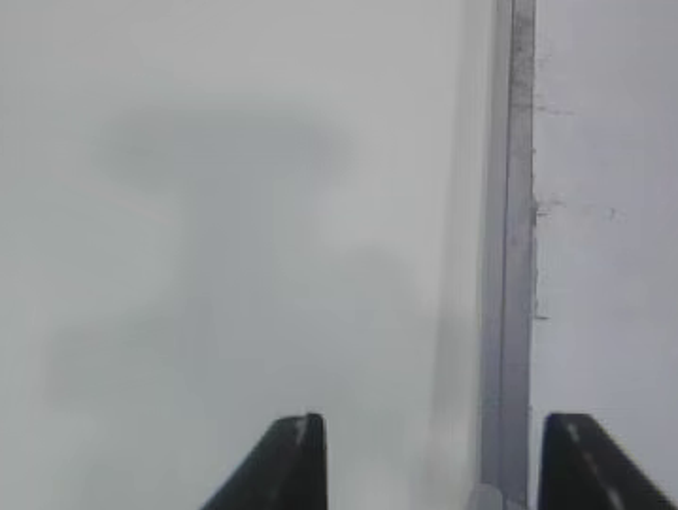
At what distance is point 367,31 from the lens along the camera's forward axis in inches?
16.03

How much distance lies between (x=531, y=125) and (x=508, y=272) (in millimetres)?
72

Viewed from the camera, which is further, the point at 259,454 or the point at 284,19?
the point at 284,19

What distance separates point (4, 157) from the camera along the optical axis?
14.64 inches

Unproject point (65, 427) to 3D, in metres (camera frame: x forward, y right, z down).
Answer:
(0.314, -0.088, 0.056)

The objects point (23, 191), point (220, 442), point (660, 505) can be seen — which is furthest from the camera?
point (23, 191)

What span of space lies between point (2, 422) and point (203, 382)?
64mm

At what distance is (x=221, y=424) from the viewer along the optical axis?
0.31 metres

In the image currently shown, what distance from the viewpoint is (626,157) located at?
0.36 meters

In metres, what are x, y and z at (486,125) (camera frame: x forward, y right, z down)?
(0.378, 0.061, -0.053)

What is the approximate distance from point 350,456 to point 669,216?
0.15 m

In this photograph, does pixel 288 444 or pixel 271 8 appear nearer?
pixel 288 444

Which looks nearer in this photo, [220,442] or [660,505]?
[660,505]

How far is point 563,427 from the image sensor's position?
110mm

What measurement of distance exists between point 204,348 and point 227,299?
0.02m

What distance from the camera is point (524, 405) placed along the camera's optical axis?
0.30 metres

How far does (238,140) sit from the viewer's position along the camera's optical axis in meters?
0.38

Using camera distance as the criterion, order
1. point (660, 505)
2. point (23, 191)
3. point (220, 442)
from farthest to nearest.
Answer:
1. point (23, 191)
2. point (220, 442)
3. point (660, 505)

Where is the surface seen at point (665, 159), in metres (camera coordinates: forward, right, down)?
(0.361, 0.130, -0.038)

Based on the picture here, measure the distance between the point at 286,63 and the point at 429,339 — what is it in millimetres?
143

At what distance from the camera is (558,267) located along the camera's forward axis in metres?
0.34

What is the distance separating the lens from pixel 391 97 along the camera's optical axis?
0.39 metres

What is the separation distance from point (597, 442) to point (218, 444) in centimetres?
21.8
